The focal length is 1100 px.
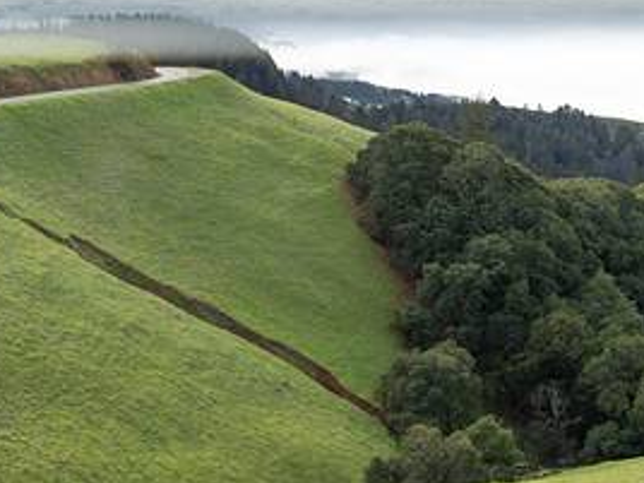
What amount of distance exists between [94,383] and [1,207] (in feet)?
74.0

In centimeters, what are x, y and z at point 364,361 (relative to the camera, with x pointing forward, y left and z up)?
(7556, -279, -818)

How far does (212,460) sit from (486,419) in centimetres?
1496

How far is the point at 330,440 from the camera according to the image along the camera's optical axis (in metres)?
60.8

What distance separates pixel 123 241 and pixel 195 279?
6154 mm

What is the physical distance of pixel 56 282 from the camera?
6487cm

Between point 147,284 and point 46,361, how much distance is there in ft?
59.2

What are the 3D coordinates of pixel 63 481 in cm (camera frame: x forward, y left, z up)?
(4683, 1109, -1027)

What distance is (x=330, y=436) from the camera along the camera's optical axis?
202ft

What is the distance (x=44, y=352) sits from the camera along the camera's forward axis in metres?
56.7

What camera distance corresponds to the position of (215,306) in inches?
2921

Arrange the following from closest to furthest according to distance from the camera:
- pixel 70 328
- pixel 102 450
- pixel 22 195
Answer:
1. pixel 102 450
2. pixel 70 328
3. pixel 22 195

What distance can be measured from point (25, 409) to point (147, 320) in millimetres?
14978

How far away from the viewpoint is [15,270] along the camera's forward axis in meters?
64.1

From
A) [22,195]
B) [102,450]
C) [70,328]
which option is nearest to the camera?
[102,450]

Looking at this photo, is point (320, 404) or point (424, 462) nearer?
point (424, 462)

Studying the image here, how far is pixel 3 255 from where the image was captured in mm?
65340

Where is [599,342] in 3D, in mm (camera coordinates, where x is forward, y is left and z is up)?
(78567, -19393, -7061)

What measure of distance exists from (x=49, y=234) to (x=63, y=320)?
562 inches

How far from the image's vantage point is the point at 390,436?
6613 cm

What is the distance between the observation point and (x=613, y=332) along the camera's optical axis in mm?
80318

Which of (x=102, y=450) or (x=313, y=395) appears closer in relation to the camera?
(x=102, y=450)

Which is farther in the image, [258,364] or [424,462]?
[258,364]
